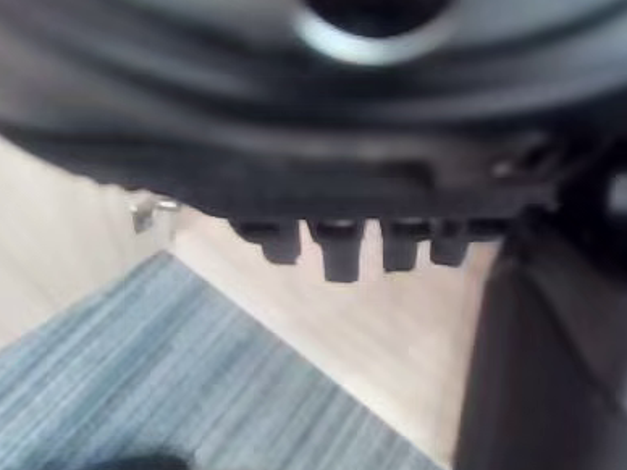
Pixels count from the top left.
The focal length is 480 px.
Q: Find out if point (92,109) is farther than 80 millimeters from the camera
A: no
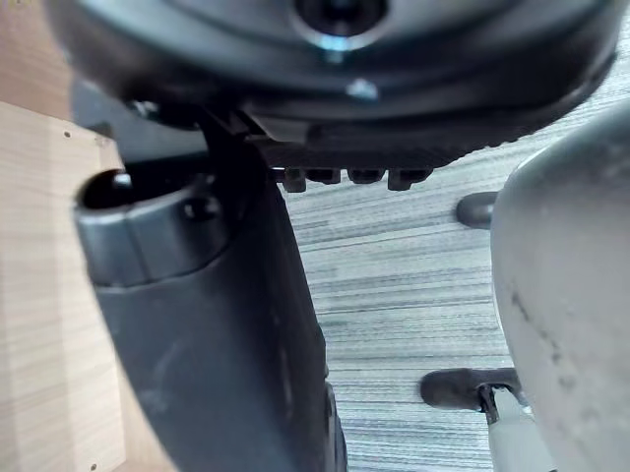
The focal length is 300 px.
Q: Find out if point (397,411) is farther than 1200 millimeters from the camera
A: no
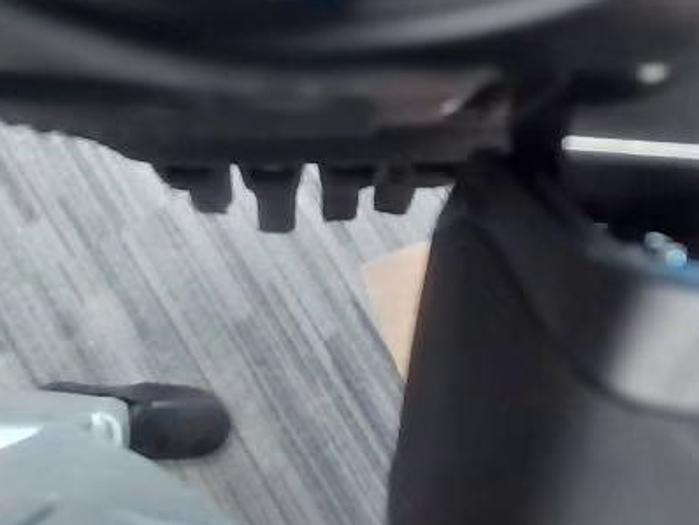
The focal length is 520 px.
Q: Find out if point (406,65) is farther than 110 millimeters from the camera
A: no
